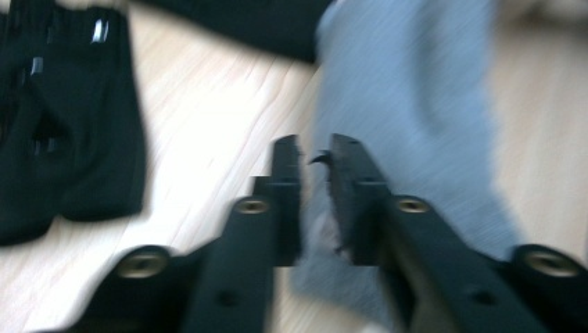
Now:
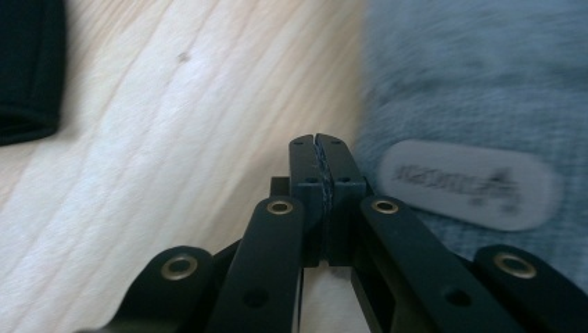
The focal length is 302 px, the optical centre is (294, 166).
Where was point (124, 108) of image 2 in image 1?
[176, 196]
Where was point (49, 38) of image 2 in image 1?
[137, 159]
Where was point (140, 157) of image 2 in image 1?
[186, 225]
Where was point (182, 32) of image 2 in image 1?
[210, 145]
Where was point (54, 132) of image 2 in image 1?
[138, 213]
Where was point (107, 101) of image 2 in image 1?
[167, 192]
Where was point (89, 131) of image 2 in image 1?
[156, 210]
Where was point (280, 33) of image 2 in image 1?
[271, 140]
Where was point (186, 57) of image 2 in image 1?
[213, 161]
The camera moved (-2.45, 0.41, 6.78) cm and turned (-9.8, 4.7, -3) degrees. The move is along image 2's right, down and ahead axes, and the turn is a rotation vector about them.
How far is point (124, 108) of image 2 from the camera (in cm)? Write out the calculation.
Same point in image 1: (176, 196)
Lens distortion: small
With the camera's turn undone = (176, 196) rotated by (9.8, -4.7, 3) degrees = (146, 137)
Shift in y = 137 - 108 = 29 px
Pixels from centre = 137 - 166 = -29 px
Depth = (focal length * move down - pixels from centre * move ahead) / shift = (302 * 0.41 - (-29) * 6.78) / 29 = (123.82 - (-196.62)) / 29 = 320.44 / 29 = 11.0 cm
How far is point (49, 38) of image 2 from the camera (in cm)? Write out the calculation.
Same point in image 1: (137, 159)
Lens distortion: small
With the camera's turn undone = (137, 159) rotated by (9.8, -4.7, 3) degrees = (102, 95)
Shift in y = 95 - 38 = 57 px
Pixels from centre = 95 - 166 = -71 px
Depth = (focal length * move down - pixels from centre * move ahead) / shift = (302 * 0.41 - (-71) * 6.78) / 57 = (123.82 - (-481.38)) / 57 = 605.2 / 57 = 10.6 cm
